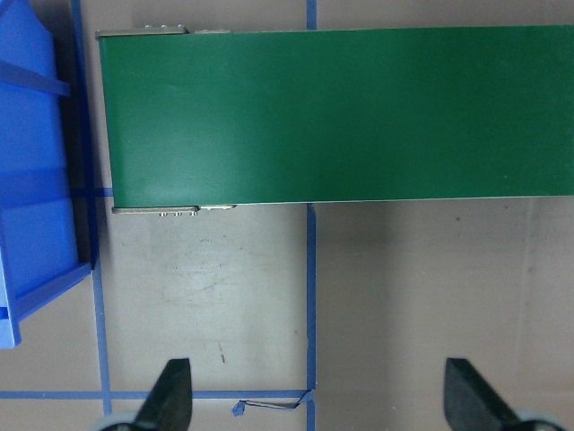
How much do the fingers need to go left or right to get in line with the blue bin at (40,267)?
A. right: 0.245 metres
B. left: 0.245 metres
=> B
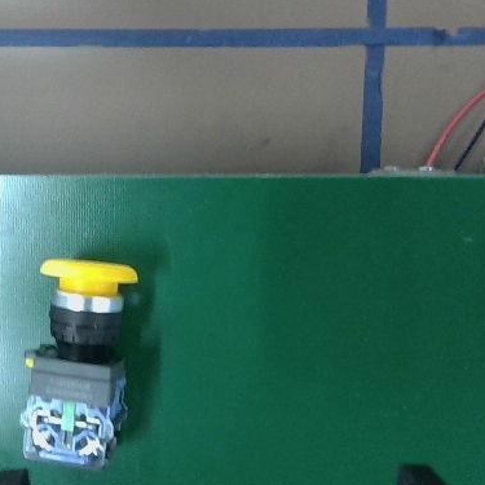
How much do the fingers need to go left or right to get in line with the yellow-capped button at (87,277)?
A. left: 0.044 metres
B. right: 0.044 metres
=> A
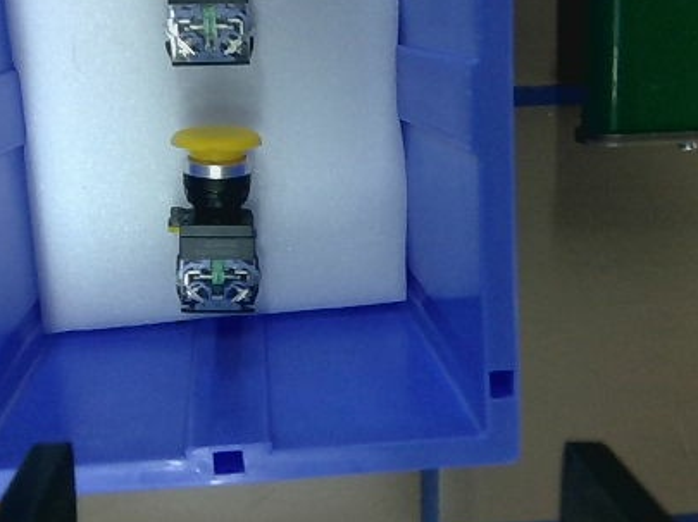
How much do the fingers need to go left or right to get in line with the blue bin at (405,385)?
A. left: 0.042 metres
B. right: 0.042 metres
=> B
